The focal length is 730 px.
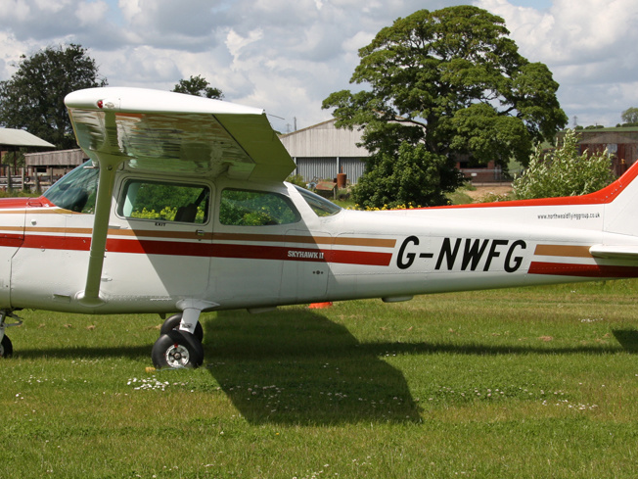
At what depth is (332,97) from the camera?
38754 mm

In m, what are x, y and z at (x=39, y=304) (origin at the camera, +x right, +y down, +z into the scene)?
(-3.04, 0.70, 7.96)

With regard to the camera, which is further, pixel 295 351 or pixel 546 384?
pixel 295 351

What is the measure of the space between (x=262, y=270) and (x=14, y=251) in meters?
2.67

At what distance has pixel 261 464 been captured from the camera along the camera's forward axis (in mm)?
5020

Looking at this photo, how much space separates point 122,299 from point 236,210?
157 cm

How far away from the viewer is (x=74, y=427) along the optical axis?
5711mm

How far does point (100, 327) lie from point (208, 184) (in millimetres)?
3738

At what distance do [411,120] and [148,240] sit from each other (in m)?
30.9

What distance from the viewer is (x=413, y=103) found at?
3720 cm

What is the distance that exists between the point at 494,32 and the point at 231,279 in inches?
1313

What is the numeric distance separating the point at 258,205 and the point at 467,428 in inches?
142

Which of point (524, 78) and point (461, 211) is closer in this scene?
point (461, 211)

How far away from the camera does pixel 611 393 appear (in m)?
6.97

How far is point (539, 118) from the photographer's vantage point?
36.3m

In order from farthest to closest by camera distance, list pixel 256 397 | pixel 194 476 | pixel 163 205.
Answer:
pixel 163 205
pixel 256 397
pixel 194 476

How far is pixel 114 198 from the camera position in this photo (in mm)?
7972

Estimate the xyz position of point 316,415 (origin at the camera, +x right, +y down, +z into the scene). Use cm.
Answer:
(-2, 151, 622)

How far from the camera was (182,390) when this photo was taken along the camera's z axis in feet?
22.8

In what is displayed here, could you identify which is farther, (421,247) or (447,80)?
(447,80)

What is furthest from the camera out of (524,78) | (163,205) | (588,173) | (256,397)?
(524,78)

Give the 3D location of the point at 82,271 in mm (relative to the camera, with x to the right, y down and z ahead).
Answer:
(-2553, 349, 7901)

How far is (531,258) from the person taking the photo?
8547 mm
